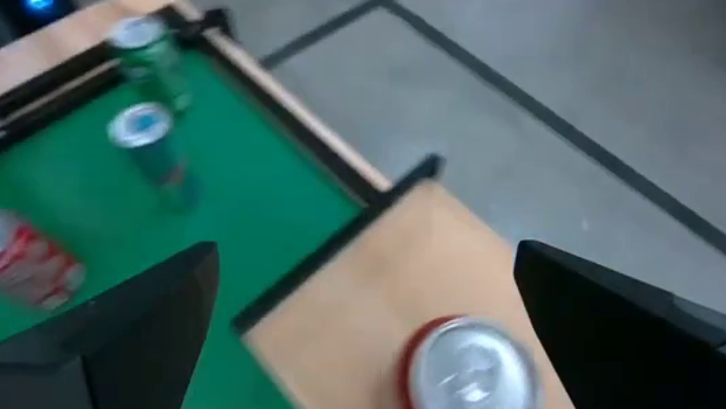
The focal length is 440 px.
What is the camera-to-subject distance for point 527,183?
154.8 centimetres

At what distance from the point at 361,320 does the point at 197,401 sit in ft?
0.706

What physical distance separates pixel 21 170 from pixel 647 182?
1.761 m

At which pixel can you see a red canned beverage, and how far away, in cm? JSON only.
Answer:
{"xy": [472, 376], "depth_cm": 21.8}

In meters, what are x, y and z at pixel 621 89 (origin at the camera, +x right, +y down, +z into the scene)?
(1.010, -0.452, 1.783)

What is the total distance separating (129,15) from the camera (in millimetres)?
654

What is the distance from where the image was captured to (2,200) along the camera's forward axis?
1.654 feet

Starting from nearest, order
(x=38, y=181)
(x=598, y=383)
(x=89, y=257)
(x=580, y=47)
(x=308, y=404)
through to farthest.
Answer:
1. (x=598, y=383)
2. (x=308, y=404)
3. (x=89, y=257)
4. (x=38, y=181)
5. (x=580, y=47)

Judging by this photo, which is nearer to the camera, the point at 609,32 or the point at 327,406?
the point at 327,406

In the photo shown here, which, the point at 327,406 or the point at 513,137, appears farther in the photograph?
the point at 513,137

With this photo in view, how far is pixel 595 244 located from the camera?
4.795 ft

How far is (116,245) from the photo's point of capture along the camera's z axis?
1.602ft

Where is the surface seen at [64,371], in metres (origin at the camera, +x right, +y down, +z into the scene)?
(-0.036, 0.020, 0.052)

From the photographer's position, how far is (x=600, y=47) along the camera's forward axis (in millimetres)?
1889

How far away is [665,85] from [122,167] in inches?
79.18

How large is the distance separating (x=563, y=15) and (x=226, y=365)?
82.03 inches

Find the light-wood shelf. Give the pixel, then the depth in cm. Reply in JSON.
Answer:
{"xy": [352, 293], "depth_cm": 33.1}

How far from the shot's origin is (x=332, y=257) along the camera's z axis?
0.345 meters

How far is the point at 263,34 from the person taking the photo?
1.807 m
